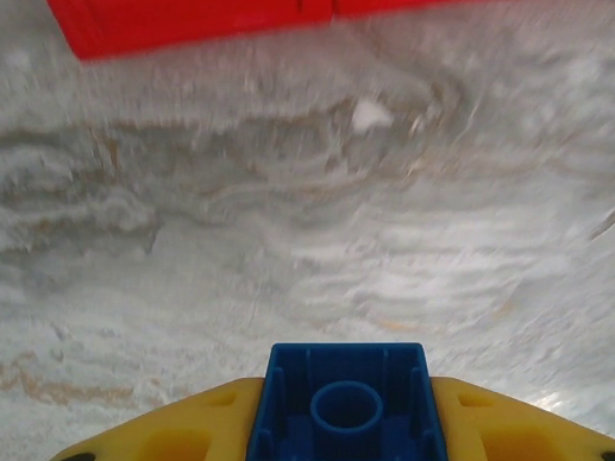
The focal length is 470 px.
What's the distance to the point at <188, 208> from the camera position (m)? I'd estimate 0.240 m.
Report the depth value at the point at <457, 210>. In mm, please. About 249 mm from the camera.
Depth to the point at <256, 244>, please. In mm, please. The depth is 240 mm.
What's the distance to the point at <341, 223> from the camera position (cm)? It's about 24.4 cm away.
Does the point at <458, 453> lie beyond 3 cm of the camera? yes
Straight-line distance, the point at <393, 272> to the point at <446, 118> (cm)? Around 9.1 cm.
